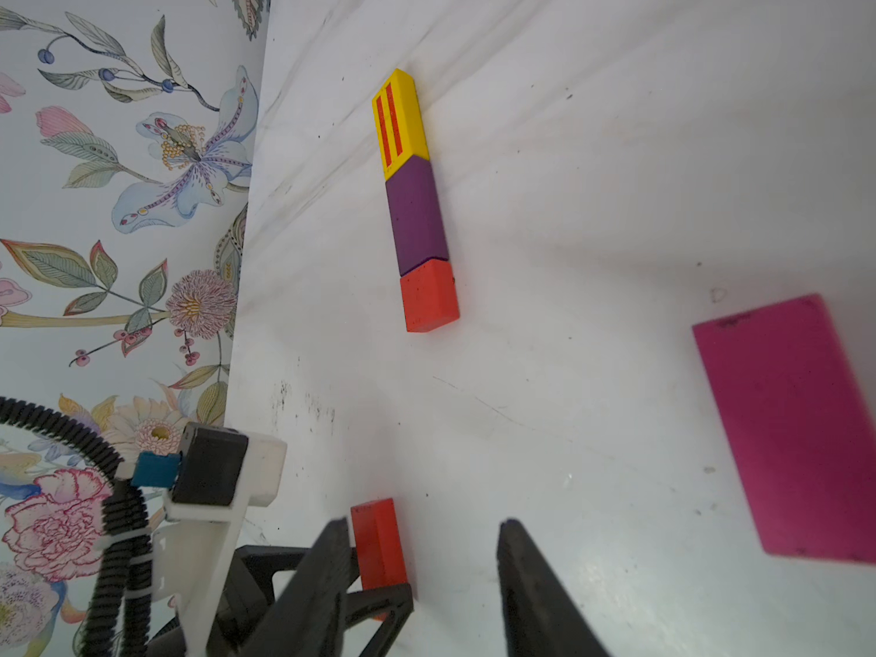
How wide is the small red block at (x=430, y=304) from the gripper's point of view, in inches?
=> 1.2 inches
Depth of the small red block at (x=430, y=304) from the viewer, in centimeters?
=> 20.4 centimeters
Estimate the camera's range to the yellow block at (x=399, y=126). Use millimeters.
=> 230 millimeters
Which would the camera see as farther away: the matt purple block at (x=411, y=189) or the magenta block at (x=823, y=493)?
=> the matt purple block
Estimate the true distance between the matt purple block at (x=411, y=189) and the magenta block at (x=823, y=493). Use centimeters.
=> 19.5 centimeters
